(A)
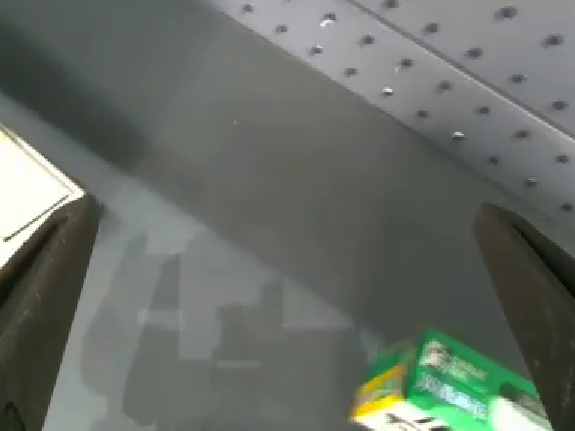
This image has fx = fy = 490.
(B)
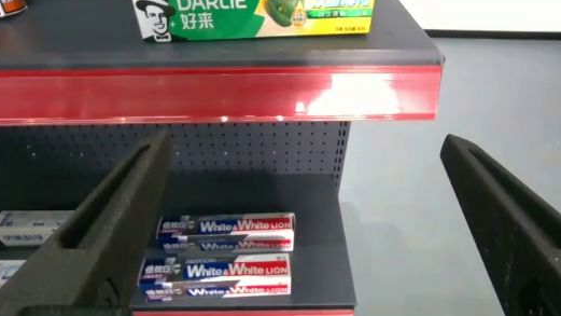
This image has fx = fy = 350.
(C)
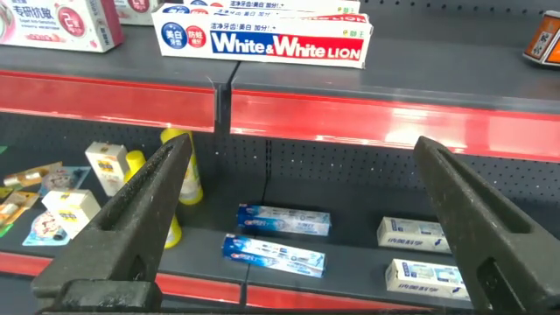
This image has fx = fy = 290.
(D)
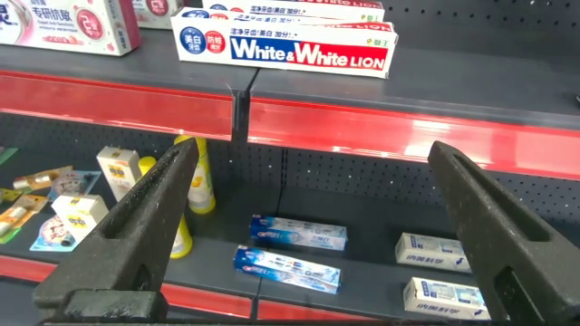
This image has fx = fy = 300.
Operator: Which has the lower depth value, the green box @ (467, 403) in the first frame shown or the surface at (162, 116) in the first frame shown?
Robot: the green box @ (467, 403) in the first frame shown
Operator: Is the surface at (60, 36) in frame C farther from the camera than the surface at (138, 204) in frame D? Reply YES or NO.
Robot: YES
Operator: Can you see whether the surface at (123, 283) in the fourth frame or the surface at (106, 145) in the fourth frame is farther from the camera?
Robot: the surface at (106, 145) in the fourth frame
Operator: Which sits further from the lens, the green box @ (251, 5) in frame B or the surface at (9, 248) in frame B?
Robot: the surface at (9, 248) in frame B
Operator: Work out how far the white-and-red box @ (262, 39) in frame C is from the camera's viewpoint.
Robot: 0.283 meters
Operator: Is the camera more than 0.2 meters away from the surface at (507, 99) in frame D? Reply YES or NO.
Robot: YES
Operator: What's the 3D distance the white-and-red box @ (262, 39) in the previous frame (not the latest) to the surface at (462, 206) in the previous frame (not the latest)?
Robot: 0.245 meters
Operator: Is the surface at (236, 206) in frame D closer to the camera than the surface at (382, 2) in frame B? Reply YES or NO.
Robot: NO
